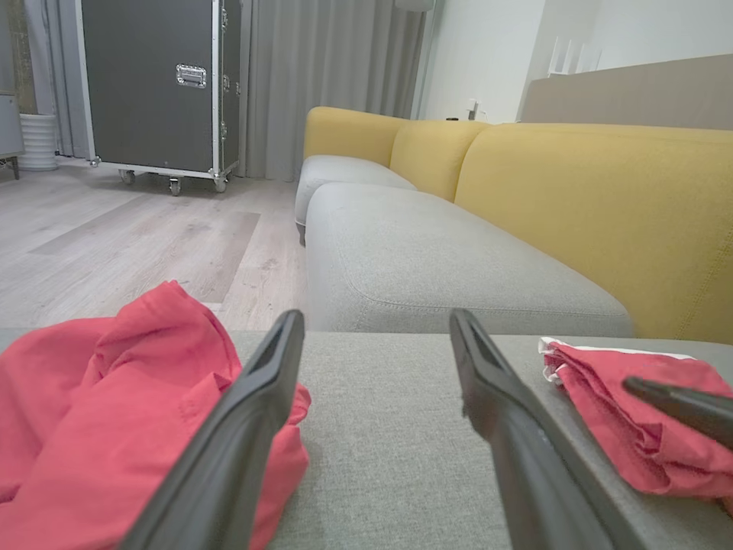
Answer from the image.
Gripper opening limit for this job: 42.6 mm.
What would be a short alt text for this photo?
Gripper facing red cloths by a sofa
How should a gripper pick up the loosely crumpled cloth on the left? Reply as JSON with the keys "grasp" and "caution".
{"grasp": "pinch a raised fold from above", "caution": "lift slowly so the fabric does not slip or snag"}
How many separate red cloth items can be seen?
Two
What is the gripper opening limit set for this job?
The gripper opening limit is 42.6 mm.
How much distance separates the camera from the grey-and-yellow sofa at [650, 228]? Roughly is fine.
Roughly 2 ft
